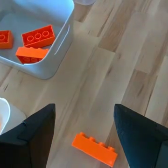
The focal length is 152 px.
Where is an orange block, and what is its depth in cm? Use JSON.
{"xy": [94, 148], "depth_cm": 21.8}
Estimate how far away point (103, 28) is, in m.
0.321
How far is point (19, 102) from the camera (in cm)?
28.3
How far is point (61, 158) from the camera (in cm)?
24.5
